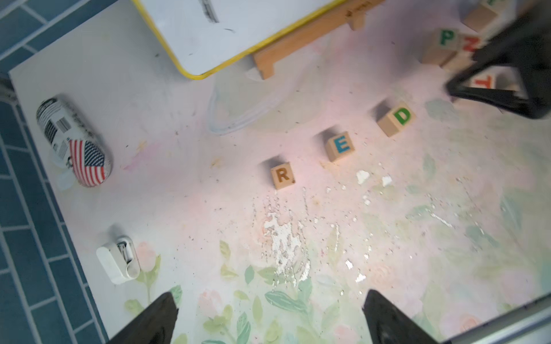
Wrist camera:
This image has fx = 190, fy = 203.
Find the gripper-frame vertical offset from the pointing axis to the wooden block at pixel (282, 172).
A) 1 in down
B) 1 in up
A
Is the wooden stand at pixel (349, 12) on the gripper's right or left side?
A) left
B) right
B
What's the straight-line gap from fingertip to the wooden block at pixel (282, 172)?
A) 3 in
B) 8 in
B
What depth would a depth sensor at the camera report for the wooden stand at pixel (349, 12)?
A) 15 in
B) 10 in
B
